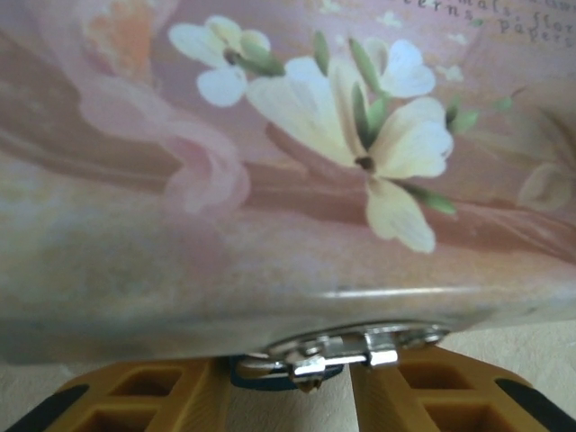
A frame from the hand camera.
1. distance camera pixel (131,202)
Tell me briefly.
Estimated at 5.2 cm.
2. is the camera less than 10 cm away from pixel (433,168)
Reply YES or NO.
YES
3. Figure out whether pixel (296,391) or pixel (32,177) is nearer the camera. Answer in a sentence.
Pixel (32,177) is closer.
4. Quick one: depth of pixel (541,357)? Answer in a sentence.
It's roughly 14.1 cm from the lens.
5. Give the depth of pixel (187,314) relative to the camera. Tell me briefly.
4.8 cm or so.
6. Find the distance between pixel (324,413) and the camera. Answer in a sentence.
Pixel (324,413) sits about 10.8 cm away.
